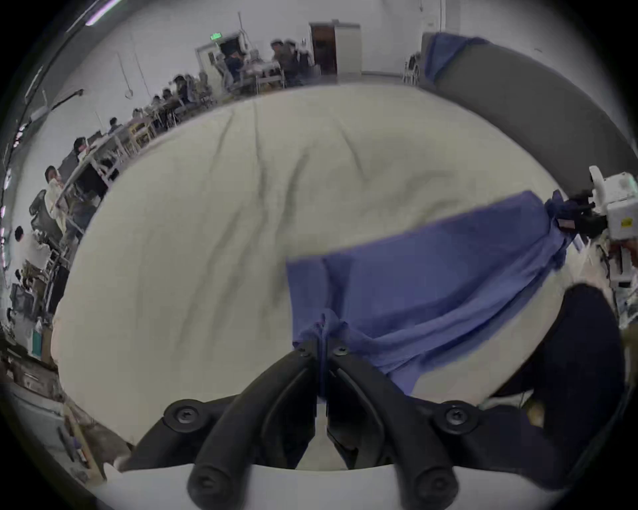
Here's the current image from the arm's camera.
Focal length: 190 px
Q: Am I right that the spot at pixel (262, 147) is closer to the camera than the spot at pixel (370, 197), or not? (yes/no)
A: no
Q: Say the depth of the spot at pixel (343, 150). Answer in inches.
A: 13.7in
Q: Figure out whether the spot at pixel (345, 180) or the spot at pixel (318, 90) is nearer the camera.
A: the spot at pixel (345, 180)
